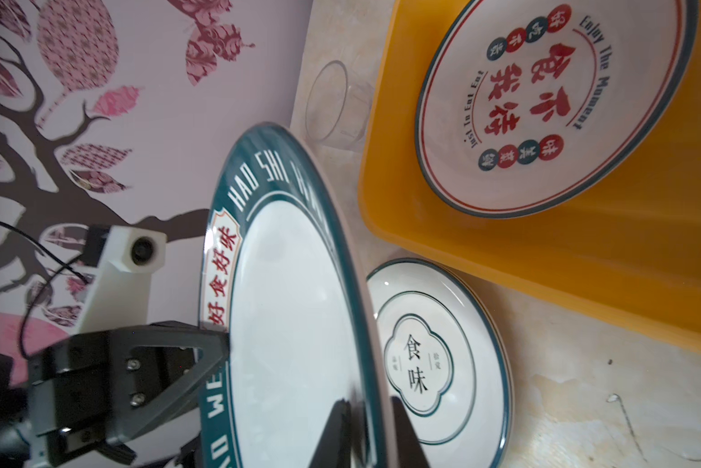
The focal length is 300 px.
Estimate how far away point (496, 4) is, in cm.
25.9
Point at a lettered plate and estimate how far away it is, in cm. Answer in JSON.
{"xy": [556, 72], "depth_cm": 22.4}
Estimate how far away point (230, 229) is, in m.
0.186
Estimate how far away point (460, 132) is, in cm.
28.4
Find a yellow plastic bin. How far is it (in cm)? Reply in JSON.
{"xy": [675, 253], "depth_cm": 17.6}
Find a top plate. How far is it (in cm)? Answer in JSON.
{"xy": [282, 287], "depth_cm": 15.8}
